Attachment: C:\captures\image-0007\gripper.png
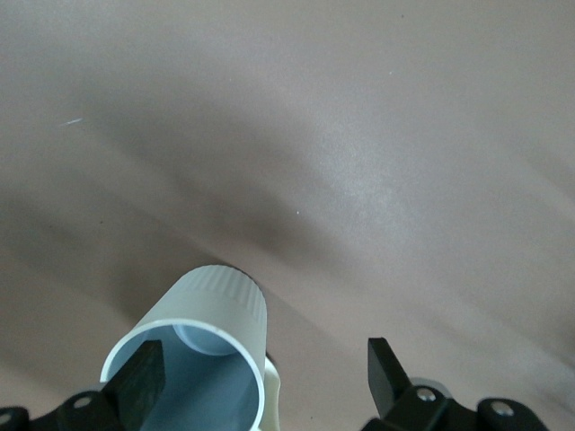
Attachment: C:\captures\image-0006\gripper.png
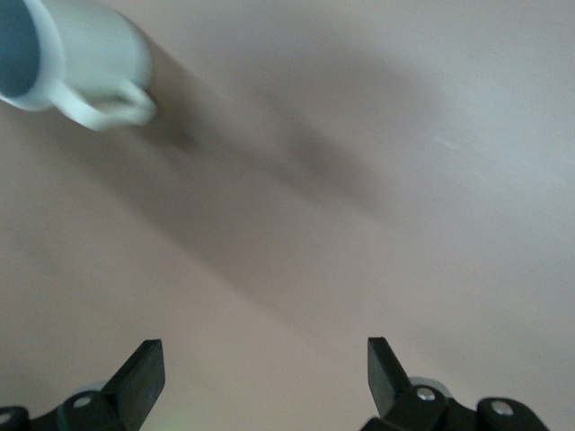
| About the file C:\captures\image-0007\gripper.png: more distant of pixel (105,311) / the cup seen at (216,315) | Pixel (105,311) |
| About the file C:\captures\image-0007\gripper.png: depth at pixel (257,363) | 0.180m |
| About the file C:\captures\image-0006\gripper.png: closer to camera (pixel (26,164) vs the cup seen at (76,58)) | The cup seen at (76,58) |
